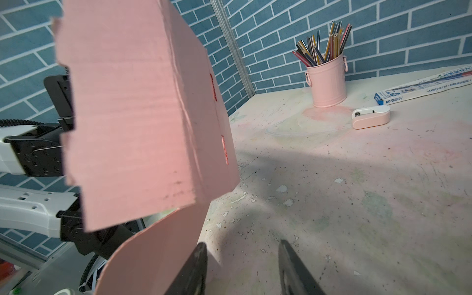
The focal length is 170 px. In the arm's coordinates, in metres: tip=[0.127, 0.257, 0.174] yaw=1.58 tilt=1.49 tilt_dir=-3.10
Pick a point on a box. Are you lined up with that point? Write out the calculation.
Box: pixel (142, 115)
Spot straight below the gripper: (238, 249)
Error right in the image: about -0.003 m
Error up in the image: about 0.008 m
Image right, in the arm's axes = (cos(yaw), sin(yaw)) = (cos(1.58), sin(1.58)) = (-0.009, 1.000)
Image up, in the arm's axes = (-sin(yaw), cos(yaw)) = (-1.000, -0.009)
Move = error right * image right + error up * image up = -0.003 * (-0.009, 1.000) + 0.008 * (-1.000, -0.009) = (-0.008, -0.003) m
Goal = tip + move = (0.127, 0.257) + (-0.008, -0.003) = (0.119, 0.254) m
Length of the move = sqrt((-0.008)^2 + (-0.003)^2) = 0.009 m
Lined up (within 0.02 m)? 0.009 < 0.02, so yes
